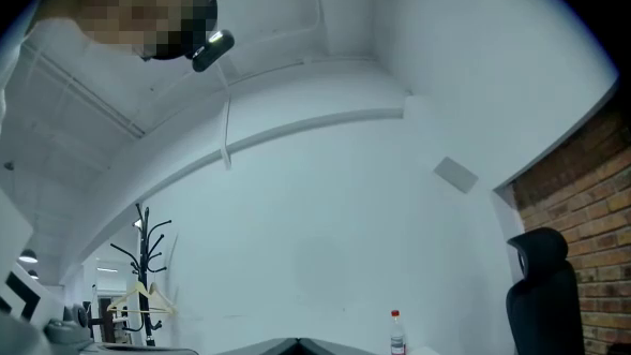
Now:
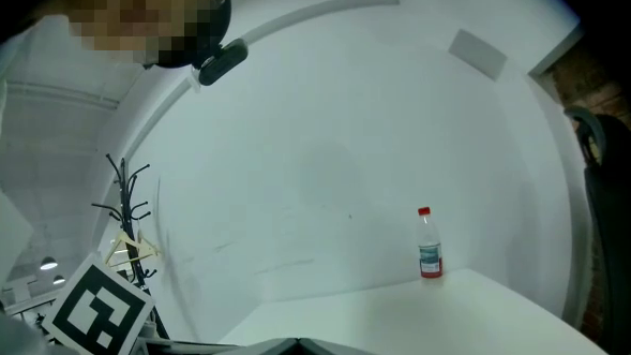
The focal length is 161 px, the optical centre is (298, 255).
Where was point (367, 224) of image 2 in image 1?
[355, 316]
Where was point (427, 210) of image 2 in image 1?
[397, 313]
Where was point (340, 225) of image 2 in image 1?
[335, 316]
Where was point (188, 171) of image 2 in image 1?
[209, 240]
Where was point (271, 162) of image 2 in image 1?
[288, 259]
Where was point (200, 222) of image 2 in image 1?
[216, 290]
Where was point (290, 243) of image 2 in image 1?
[296, 325]
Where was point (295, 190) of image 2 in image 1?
[304, 285]
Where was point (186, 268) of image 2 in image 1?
[192, 325]
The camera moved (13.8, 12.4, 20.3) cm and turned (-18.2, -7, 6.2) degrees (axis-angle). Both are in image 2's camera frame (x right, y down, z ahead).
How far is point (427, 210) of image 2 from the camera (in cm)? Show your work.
In image 1: (397, 313)
Lens distortion: too large to triangulate
Depth by eye: about 35.1 cm
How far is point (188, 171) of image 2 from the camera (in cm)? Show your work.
In image 1: (209, 240)
Lens distortion: too large to triangulate
Depth by eye: about 72.6 cm
